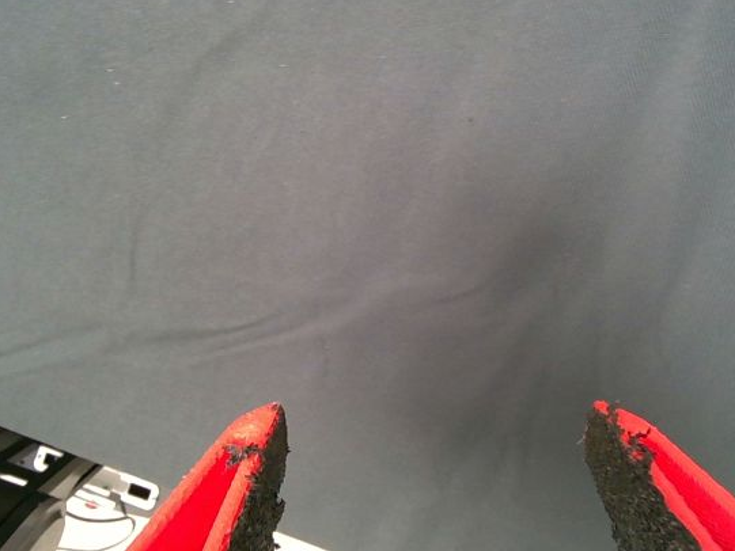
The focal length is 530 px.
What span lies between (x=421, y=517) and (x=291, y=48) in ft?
0.64

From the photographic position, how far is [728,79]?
0.548ft

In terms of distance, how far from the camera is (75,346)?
0.21 metres

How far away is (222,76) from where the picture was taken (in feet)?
0.58

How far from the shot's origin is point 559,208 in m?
0.18

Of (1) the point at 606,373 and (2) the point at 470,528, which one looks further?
(2) the point at 470,528

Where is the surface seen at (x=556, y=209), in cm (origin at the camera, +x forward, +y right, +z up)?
(18.3, 6.7, 2.3)

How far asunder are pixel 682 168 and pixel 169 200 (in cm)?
17.9

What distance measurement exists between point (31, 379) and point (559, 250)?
21.3 centimetres

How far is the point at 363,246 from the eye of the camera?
0.19 m

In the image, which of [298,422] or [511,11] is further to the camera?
[298,422]

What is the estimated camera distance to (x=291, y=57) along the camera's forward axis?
0.17m

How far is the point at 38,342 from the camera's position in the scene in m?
0.21

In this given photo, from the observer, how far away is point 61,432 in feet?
0.72

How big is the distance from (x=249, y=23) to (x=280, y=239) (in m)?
0.07

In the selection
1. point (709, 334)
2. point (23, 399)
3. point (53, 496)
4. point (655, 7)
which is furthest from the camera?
point (53, 496)

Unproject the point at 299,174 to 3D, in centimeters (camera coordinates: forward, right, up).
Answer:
(18.4, -2.3, 3.5)

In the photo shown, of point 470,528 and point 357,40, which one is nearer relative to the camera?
point 357,40

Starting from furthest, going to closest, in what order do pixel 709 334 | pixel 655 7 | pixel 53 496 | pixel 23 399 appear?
1. pixel 53 496
2. pixel 23 399
3. pixel 709 334
4. pixel 655 7

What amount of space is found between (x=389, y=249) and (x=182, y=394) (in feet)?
0.34

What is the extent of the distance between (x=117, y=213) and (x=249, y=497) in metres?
0.15

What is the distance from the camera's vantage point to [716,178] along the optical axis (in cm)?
17.6

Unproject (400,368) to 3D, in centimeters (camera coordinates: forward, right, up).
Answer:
(20.4, 1.3, -3.7)
